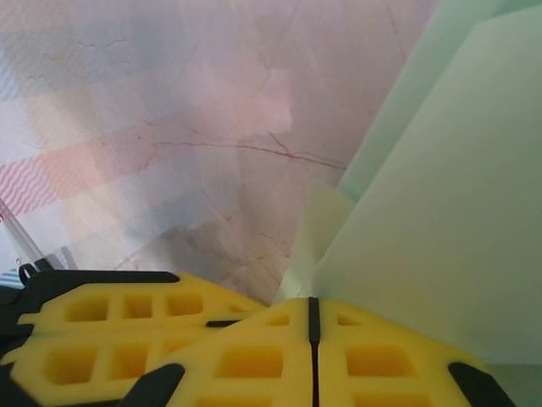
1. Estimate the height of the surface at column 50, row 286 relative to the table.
About 4.3 cm
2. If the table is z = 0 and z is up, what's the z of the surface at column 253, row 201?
About 0.0 cm
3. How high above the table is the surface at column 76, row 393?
About 5.0 cm
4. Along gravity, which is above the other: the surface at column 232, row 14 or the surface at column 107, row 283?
The surface at column 107, row 283
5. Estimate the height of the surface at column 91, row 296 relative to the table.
About 3.6 cm
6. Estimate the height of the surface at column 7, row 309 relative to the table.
About 5.3 cm
